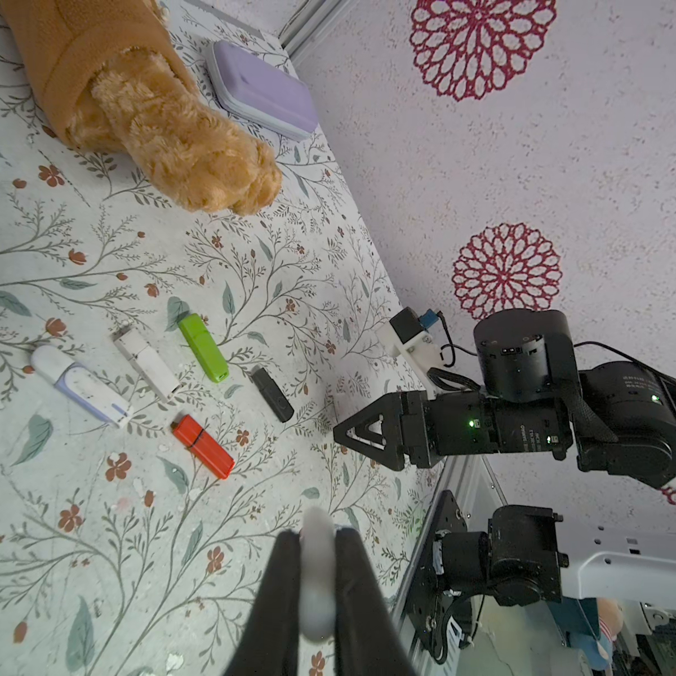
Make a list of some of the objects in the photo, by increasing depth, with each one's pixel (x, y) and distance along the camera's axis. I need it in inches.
1. white USB stick: [68, 376]; 9.5 in
2. white USB stick: [142, 357]; 11.3 in
3. red lighter: [187, 430]; 11.6 in
4. green lighter: [203, 346]; 13.0 in
5. black USB stick: [272, 394]; 14.8 in
6. purple case: [252, 89]; 18.3 in

